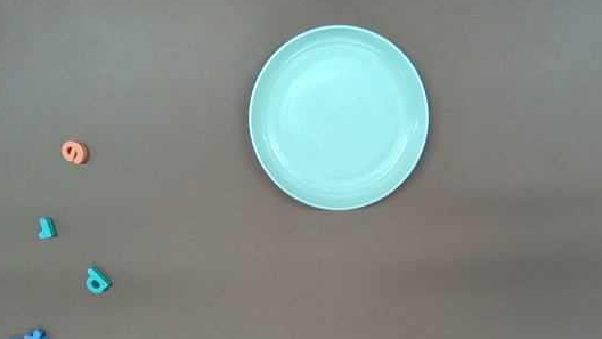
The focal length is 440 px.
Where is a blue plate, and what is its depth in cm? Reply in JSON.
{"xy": [338, 114], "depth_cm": 50.3}
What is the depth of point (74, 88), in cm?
50.2
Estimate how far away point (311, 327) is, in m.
0.58
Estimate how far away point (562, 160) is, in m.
0.52
